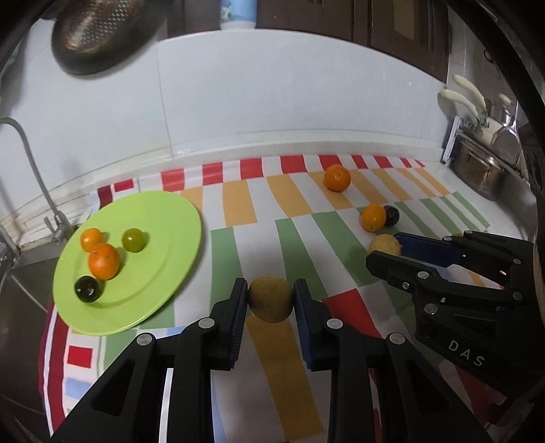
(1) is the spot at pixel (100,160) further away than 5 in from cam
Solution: yes
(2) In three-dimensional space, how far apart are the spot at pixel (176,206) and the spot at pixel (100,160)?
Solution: 8.2 in
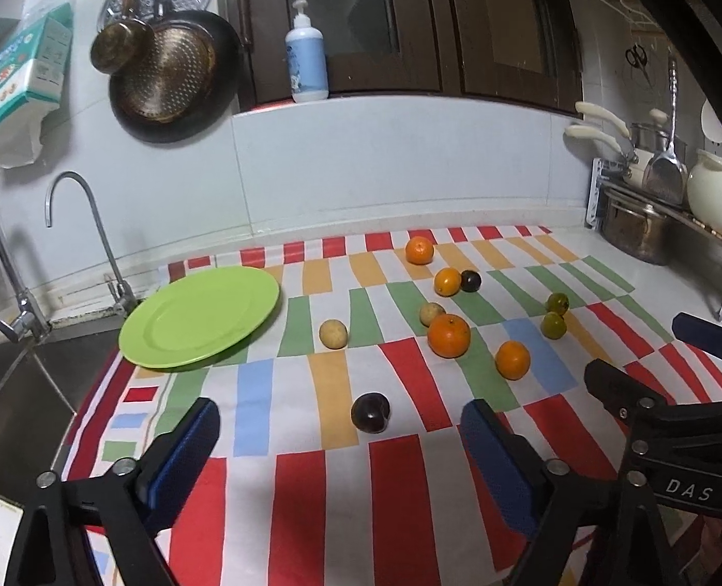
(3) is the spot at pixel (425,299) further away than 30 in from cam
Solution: no
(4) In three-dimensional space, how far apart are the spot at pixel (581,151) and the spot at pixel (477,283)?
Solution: 19.0 in
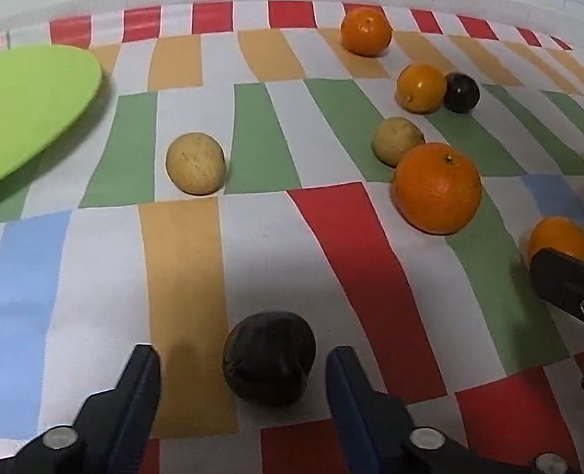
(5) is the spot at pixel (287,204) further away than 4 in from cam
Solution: yes
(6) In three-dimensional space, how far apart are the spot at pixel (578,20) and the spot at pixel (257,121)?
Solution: 20.1 in
